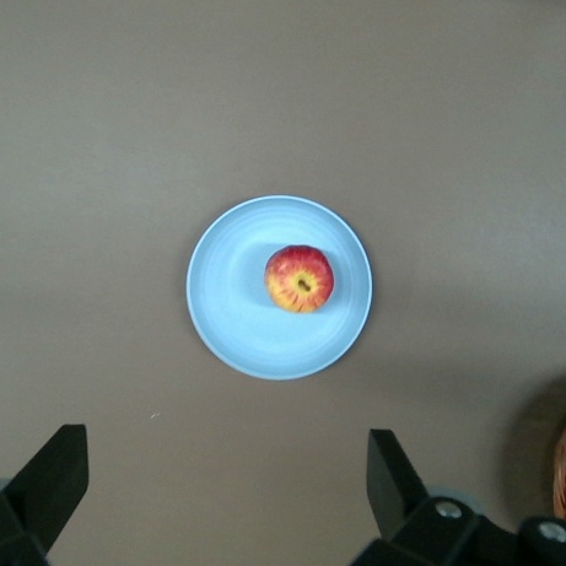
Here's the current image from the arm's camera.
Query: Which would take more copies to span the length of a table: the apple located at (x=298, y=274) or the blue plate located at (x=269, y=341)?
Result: the apple
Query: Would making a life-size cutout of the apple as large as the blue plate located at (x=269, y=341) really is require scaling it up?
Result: yes
